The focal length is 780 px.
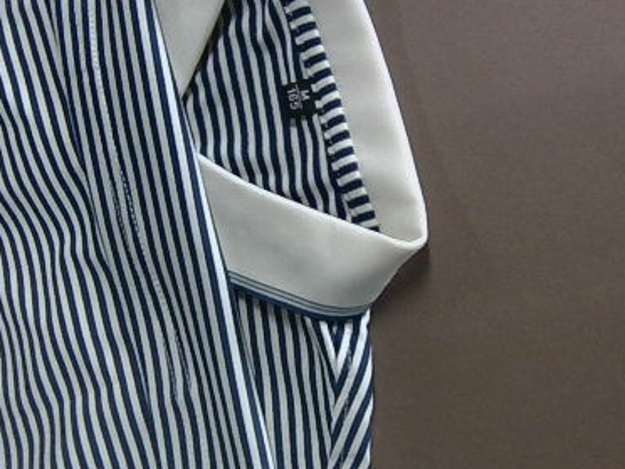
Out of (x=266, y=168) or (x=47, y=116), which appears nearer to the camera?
(x=266, y=168)

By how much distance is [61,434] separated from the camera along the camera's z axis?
1.091ft

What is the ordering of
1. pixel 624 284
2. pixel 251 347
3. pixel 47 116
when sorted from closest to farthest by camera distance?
pixel 624 284 < pixel 251 347 < pixel 47 116

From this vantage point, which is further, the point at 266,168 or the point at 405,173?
the point at 266,168

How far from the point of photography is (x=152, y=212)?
31.8 centimetres

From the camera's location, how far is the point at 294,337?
0.306 meters

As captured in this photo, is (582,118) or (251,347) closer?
(582,118)

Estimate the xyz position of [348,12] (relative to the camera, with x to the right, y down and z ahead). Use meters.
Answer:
(0.014, -0.086, 0.301)

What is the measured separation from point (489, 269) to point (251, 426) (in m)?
0.109

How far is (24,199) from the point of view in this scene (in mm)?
344

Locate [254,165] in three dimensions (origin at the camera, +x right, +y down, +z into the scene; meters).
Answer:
(-0.023, -0.028, 0.318)

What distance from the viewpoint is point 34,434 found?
340mm

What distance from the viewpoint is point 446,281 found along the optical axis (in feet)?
0.970

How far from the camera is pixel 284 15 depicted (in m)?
0.309

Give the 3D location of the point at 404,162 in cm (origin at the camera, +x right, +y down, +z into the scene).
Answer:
(3.5, -2.7, 29.2)

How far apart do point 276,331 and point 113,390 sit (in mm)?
74

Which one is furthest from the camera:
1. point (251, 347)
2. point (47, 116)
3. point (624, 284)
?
point (47, 116)

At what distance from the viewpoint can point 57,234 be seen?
342 millimetres

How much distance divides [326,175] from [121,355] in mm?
114

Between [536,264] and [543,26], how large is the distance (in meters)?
0.091

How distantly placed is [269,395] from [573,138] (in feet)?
0.505

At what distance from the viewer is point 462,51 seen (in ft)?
0.975

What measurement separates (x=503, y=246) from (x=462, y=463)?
0.084 metres
